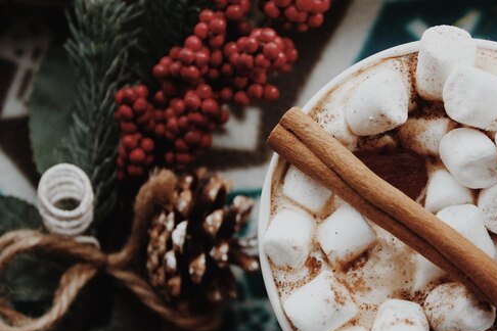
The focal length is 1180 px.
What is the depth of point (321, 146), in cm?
30.2
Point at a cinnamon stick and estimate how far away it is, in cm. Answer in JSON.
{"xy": [395, 210], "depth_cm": 29.8}
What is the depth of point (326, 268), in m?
0.30
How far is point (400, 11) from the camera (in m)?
0.36
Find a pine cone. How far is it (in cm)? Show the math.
Pixel: (198, 243)
Edges: (186, 311), (212, 173)
Apparent size = sqrt((212 - 186)**2 + (311 - 173)**2) = 140 px
Real size ~ 3.9 cm
Distance = focal length * real size / apparent size = 1180 * 3.9 / 140 = 32.9 cm
